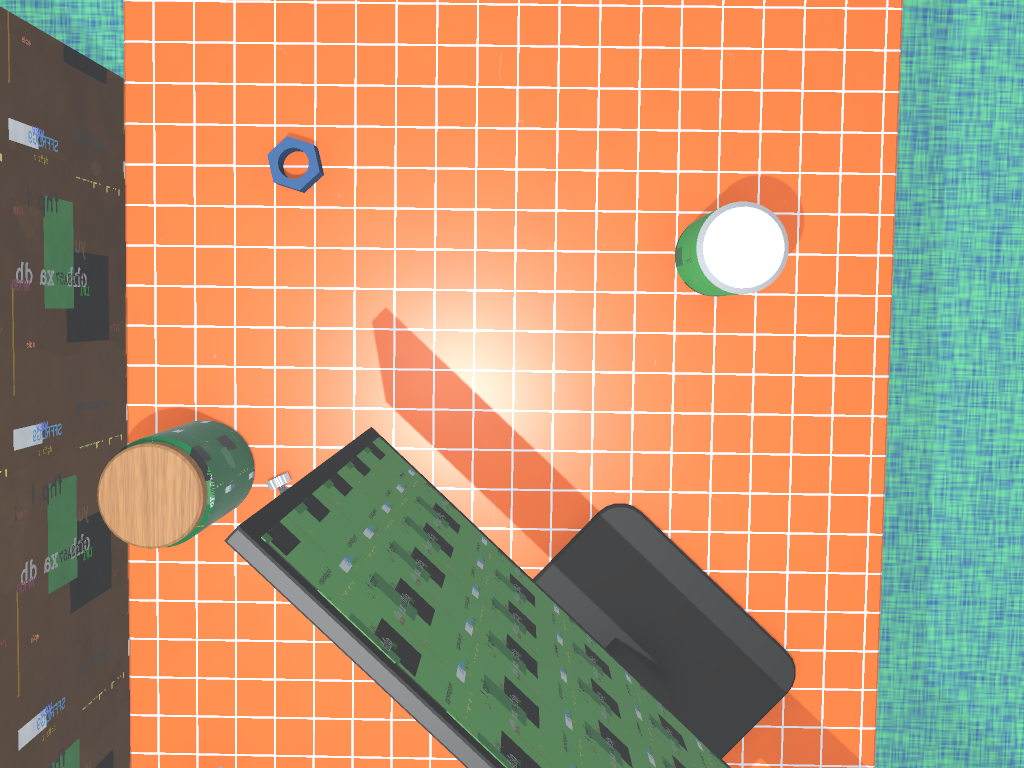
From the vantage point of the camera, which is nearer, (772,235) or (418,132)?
(772,235)

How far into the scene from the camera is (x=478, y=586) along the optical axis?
631 mm

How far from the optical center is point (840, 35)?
0.886 metres

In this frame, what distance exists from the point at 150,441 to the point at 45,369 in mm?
732

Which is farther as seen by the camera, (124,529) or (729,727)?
(729,727)

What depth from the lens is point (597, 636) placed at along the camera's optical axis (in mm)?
911

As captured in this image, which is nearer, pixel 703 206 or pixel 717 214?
pixel 717 214

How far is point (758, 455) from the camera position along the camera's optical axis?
2.983 ft

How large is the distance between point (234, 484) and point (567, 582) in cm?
28.3

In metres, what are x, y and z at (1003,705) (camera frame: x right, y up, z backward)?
(0.828, -0.542, -1.837)

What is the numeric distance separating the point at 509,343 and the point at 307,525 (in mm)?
448

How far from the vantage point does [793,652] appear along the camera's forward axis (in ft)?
3.017

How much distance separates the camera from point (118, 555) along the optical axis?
169.5 centimetres

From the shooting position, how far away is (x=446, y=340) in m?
0.906

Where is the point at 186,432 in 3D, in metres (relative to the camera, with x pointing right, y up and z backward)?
(-0.246, -0.037, -0.825)

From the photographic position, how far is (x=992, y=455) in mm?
1810

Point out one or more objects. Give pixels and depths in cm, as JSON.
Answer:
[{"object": "can", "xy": [732, 250], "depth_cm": 77.7}, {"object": "jar", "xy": [175, 483], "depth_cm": 77.1}]

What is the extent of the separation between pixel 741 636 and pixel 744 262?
32.6 cm
